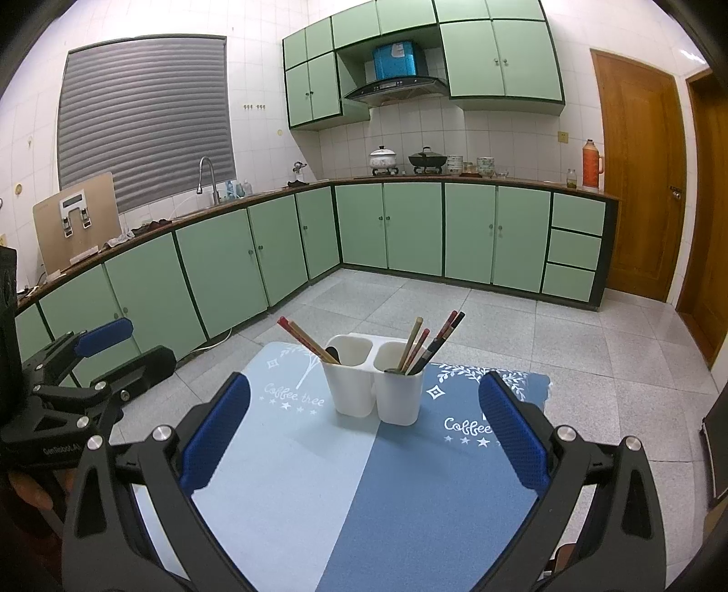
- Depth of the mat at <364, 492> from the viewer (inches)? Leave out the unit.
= 12
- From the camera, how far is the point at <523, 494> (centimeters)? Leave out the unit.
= 26
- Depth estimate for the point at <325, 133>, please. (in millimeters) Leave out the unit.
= 2563
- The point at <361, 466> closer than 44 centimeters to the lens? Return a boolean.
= True
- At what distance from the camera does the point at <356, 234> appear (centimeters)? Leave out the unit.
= 228
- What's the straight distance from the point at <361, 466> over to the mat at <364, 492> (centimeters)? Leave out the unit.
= 4
